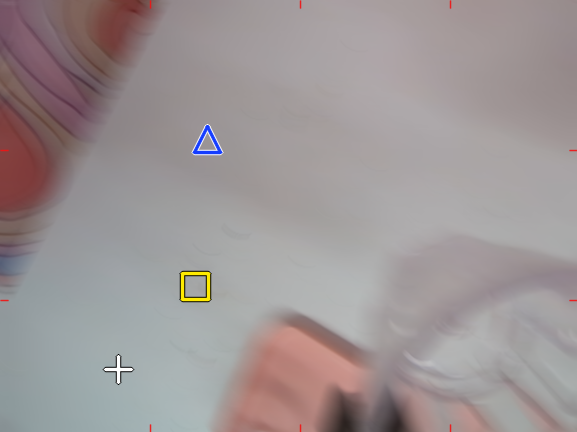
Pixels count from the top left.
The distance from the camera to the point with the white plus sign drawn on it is 52 cm.
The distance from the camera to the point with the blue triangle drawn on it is 53 cm.
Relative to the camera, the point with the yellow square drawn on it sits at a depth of 49 cm.
